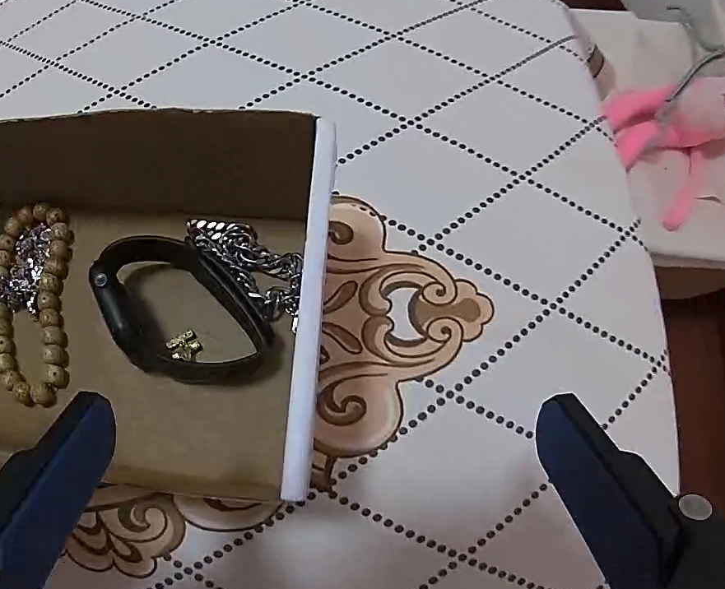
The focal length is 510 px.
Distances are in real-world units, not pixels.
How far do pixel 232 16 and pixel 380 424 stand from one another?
0.809ft

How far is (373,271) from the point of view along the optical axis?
218 millimetres

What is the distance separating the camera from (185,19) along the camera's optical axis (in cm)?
26.5

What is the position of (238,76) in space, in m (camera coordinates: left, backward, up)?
(0.066, -0.251, 0.117)

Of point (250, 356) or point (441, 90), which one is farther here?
point (441, 90)

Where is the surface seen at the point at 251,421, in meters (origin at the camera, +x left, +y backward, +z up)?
(0.042, -0.191, -0.050)

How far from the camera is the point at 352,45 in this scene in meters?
0.264

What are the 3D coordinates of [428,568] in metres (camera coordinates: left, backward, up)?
(-0.027, -0.178, -0.107)

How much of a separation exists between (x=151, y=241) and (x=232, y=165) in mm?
45

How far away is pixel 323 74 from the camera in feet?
0.838

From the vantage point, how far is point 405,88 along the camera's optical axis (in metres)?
0.256

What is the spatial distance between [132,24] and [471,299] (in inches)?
10.27

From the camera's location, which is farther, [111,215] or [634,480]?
[111,215]

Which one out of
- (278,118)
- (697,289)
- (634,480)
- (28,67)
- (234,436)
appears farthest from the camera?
(697,289)

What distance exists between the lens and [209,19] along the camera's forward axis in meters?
0.266

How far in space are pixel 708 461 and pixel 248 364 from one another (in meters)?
0.773

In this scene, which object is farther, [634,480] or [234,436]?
[234,436]

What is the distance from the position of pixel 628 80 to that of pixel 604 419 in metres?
0.615

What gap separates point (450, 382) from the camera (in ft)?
0.669

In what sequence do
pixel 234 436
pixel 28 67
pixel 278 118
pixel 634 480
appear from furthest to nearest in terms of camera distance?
pixel 28 67, pixel 234 436, pixel 278 118, pixel 634 480

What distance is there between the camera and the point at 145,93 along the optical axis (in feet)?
0.798

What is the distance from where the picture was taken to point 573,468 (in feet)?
0.304

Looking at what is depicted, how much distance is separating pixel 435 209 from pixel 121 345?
14.8 centimetres
